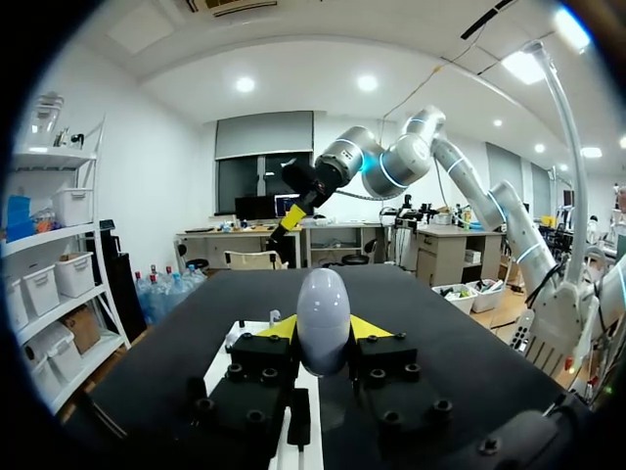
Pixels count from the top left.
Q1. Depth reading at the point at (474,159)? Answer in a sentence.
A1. The distance from the camera to the point at (474,159) comes out to 2.73 m.

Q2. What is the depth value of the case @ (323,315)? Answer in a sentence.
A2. The range from the camera to the case @ (323,315) is 0.08 m.

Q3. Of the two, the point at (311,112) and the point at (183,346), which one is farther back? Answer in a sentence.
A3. Checking the point at (311,112) against the point at (183,346), the farther from the camera turns out to be the point at (311,112).

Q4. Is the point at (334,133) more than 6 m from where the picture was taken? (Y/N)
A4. N.

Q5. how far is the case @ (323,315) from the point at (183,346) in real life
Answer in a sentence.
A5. A straight line from the point at (183,346) to the case @ (323,315) would be 0.35 m long.

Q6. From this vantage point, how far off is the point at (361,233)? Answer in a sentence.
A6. The camera is separated from the point at (361,233) by 2.66 m.

